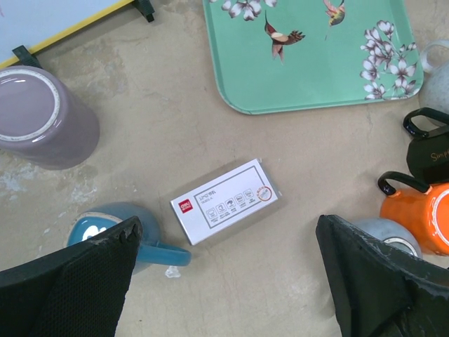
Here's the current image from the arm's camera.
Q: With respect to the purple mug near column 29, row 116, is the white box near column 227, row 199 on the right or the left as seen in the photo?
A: Right
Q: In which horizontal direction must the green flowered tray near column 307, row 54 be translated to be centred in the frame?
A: Left
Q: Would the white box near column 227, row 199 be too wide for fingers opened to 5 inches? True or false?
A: False
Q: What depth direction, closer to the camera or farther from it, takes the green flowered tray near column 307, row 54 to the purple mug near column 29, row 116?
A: Closer
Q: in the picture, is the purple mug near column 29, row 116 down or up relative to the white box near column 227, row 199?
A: Up
